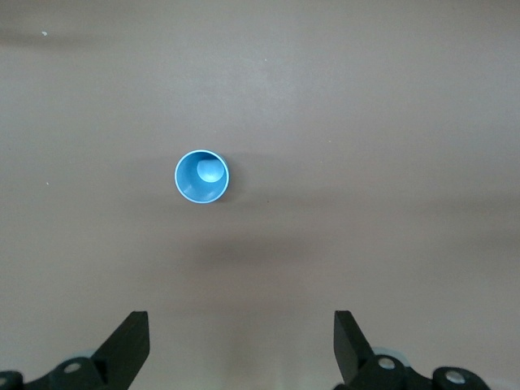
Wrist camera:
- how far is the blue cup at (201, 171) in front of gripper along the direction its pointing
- 396 mm.
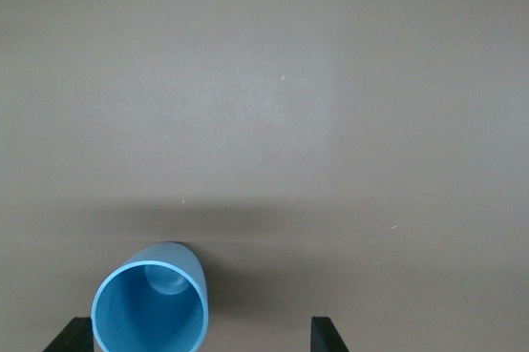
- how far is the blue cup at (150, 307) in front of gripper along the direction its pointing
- 165 mm.
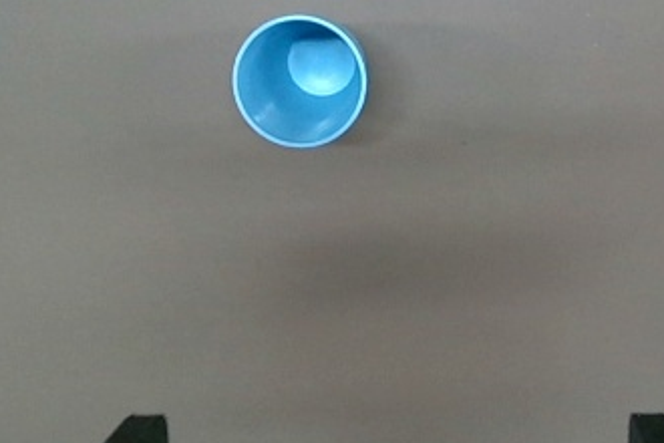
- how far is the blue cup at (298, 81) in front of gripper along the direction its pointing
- 398 mm.
